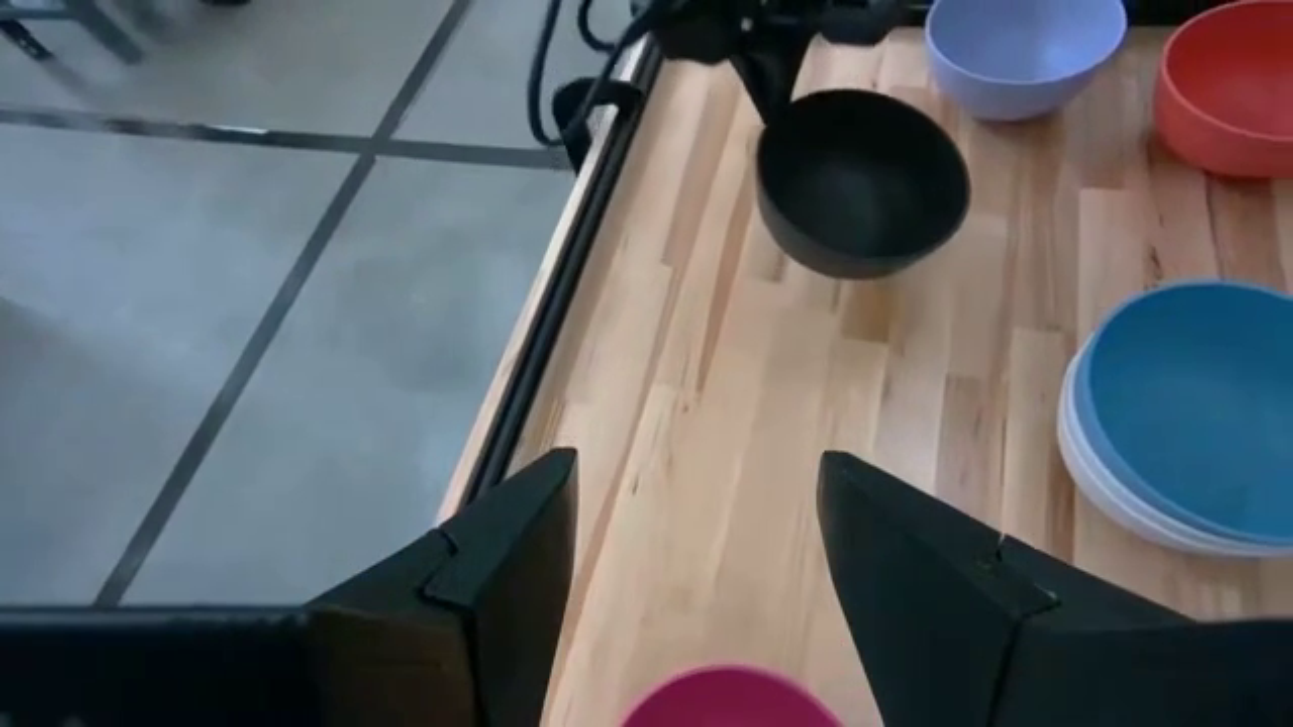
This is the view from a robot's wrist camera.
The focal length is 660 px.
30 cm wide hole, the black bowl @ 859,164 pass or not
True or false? true
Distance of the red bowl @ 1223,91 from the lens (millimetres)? around 519 mm
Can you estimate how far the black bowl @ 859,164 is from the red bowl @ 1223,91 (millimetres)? around 312 mm
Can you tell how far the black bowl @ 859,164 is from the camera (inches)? around 19.2 in
